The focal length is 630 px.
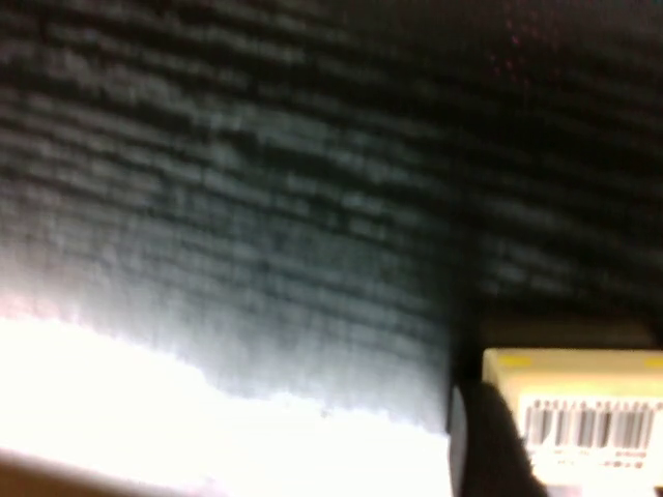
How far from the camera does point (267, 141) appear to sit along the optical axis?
0.383 ft

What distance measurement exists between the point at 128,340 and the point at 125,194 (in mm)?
32

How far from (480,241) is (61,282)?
0.277ft

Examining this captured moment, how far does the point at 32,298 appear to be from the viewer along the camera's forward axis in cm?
13.2

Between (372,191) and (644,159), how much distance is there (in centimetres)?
4.8

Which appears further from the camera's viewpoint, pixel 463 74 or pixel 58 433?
pixel 58 433

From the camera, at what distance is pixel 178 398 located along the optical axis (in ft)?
0.448

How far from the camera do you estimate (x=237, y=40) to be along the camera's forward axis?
112 mm

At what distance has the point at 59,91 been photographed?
0.386ft

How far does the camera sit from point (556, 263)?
11.9cm

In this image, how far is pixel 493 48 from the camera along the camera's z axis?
108mm

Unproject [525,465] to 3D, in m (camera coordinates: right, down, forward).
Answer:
(0.027, 0.028, 0.088)

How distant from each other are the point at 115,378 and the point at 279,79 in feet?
0.238

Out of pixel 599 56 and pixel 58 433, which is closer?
pixel 599 56

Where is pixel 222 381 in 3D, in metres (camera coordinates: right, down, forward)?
(-0.023, 0.026, 0.134)

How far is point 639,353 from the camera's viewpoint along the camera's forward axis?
0.118m

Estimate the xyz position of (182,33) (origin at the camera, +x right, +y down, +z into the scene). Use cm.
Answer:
(-2.6, -4.1, 11.2)

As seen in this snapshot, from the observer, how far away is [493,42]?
108 millimetres

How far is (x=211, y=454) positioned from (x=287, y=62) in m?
0.085
